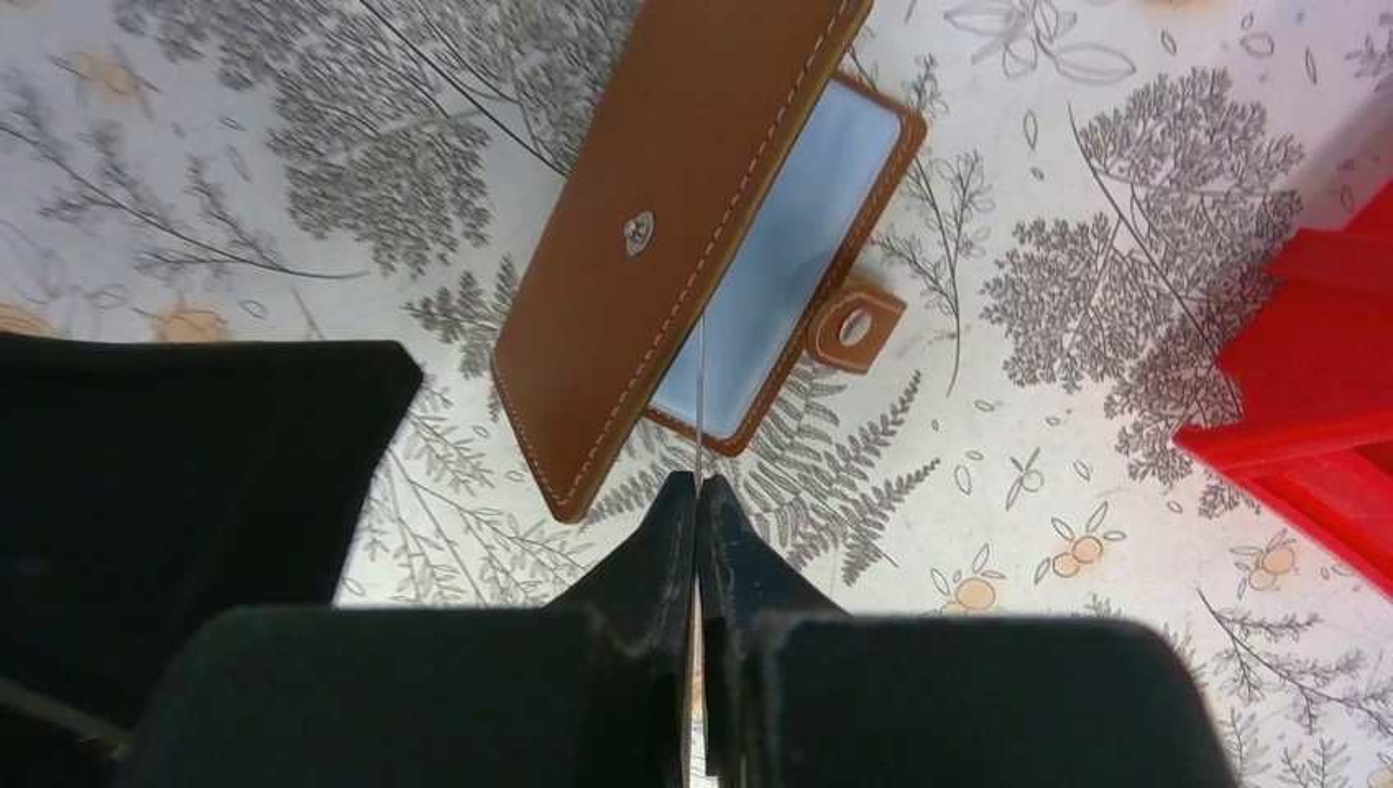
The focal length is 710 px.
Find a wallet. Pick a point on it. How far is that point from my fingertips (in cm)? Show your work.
Where the fingertips would meet: at (699, 489), depth ≈ 14.9 cm
Wallet: at (746, 151), depth ≈ 11.4 cm
Forward = object depth - fingertip depth = 11.4 - 14.9 = -3.5 cm
Right of the fingertips ≈ 0.8 cm
Down from the fingertips ≈ -5.8 cm
Total distance = sqrt(forward^2 + right^2 + down^2) = sqrt((-3.5)^2 + 0.8^2 + (-5.8)^2) = 6.8 cm
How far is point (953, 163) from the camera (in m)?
0.184
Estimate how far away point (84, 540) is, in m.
0.096
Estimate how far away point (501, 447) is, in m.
0.211
